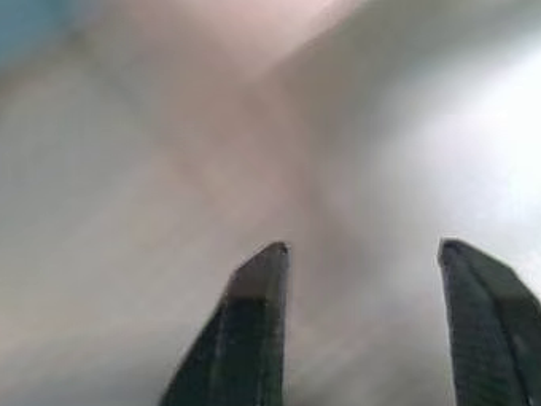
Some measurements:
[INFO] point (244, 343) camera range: 8.1 cm
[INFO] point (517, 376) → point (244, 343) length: 3.3 cm
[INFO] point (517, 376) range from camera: 7.4 cm
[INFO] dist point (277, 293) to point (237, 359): 1.4 cm
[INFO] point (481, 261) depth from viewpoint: 9.7 cm
